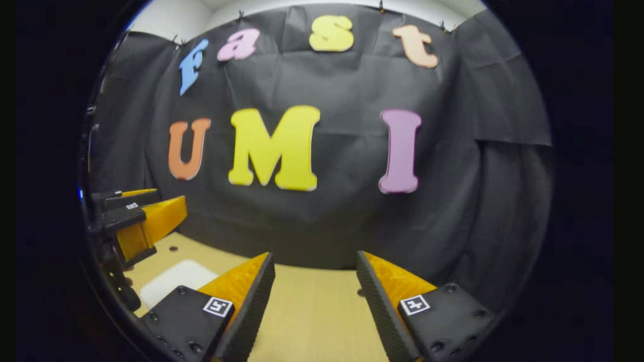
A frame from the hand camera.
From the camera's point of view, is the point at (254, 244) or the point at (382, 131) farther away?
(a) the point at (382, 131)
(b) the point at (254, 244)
b
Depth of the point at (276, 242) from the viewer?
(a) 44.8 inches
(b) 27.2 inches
b
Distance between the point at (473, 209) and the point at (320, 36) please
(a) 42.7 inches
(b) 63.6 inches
a
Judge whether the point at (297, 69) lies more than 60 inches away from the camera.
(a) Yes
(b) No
b
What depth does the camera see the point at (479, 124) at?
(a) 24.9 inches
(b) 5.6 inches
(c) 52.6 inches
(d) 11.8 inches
a
